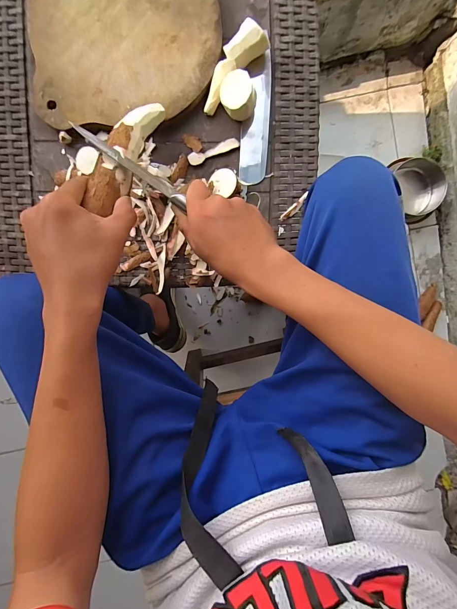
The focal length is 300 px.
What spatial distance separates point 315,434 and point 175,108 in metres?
0.433

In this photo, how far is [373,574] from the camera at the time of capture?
0.233 meters

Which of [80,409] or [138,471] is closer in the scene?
[80,409]

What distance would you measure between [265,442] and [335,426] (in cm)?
7.7

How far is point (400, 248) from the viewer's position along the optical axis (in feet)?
1.021

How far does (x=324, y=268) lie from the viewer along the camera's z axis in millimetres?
330

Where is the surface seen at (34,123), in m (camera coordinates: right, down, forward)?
(-0.256, -0.239, 0.392)

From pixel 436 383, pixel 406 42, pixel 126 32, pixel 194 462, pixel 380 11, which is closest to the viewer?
pixel 436 383

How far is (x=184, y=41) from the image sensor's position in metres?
0.376

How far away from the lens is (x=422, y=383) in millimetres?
231

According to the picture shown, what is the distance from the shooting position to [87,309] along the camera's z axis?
24.6 cm

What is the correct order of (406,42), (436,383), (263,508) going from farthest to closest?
(406,42), (263,508), (436,383)

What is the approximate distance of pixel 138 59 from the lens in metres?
0.375

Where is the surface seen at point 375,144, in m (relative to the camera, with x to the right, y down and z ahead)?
(0.413, -0.450, 0.835)

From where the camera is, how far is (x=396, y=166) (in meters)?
0.736

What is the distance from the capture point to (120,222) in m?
0.266

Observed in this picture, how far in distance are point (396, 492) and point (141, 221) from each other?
0.430m

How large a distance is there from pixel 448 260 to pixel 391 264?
2.394 feet

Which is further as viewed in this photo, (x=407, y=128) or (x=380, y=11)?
(x=407, y=128)

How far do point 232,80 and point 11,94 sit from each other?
29.0 cm

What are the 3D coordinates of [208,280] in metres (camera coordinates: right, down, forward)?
(-0.028, -0.034, 0.417)

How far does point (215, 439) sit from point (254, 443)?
1.71 inches

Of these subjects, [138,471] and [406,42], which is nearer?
[138,471]
